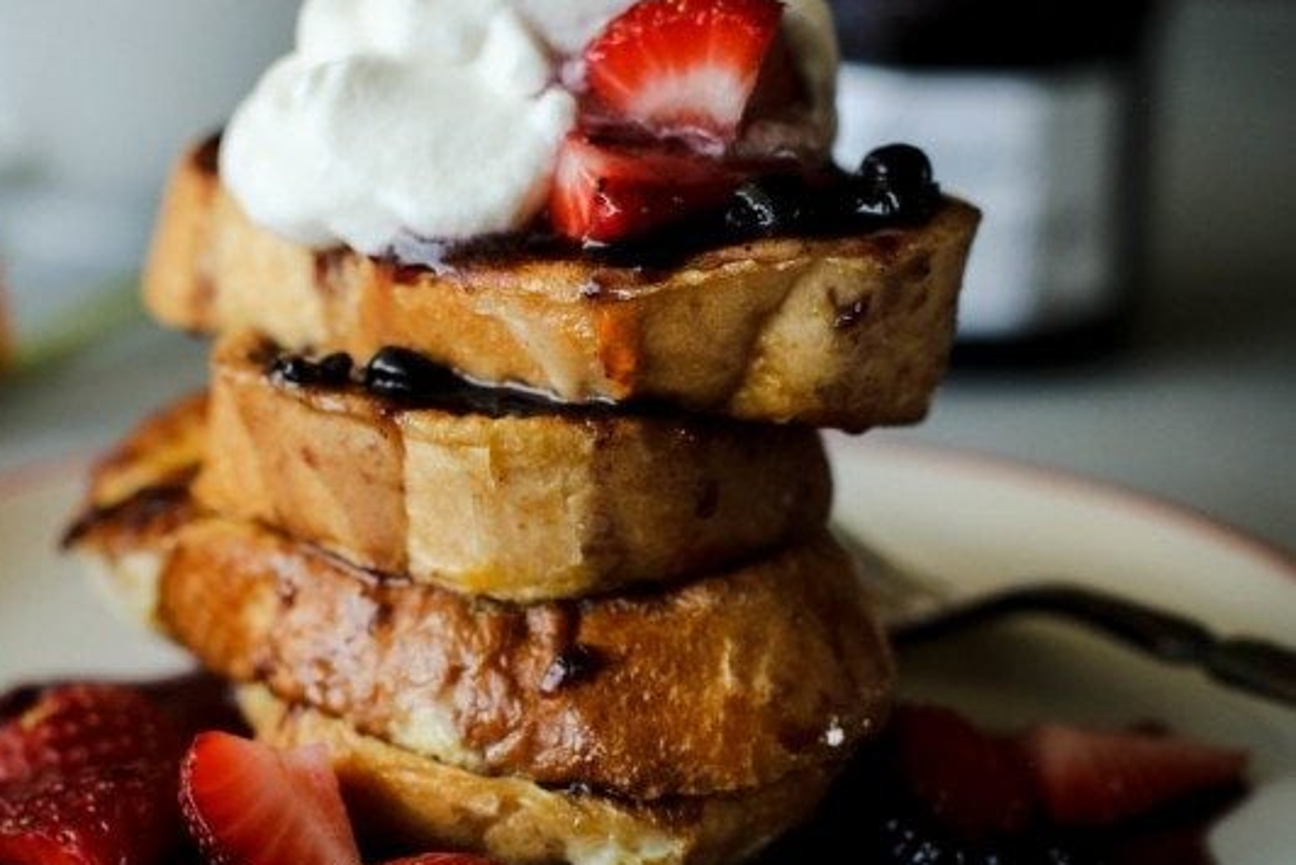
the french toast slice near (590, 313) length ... 9.0 centimeters
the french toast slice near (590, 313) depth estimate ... 46.3 centimeters
